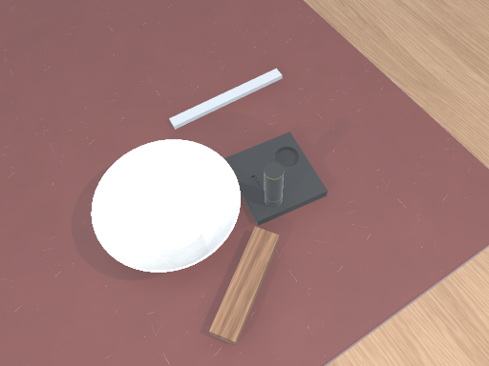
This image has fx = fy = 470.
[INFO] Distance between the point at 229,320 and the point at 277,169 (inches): 6.3
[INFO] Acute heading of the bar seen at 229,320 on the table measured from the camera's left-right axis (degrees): 67
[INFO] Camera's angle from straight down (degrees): 30
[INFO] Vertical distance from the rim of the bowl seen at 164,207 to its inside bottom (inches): 1.7
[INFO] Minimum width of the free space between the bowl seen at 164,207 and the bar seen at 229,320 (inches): 1.2
